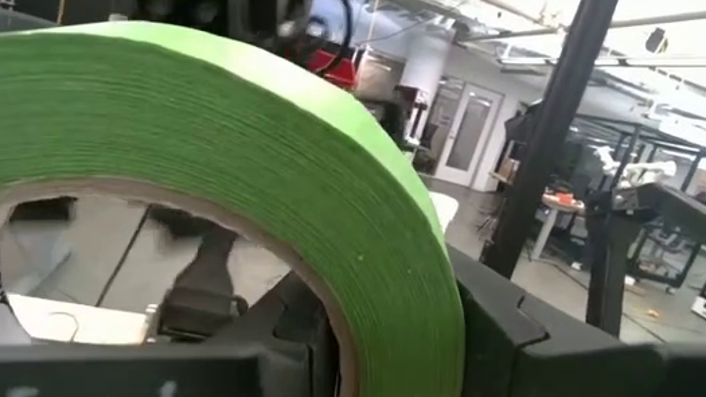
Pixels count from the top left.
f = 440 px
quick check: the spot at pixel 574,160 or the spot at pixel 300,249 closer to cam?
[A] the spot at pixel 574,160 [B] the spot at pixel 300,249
B
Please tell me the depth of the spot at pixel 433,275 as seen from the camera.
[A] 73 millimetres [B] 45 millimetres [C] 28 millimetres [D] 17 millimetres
A
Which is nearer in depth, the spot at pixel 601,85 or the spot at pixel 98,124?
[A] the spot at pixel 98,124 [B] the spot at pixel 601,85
A
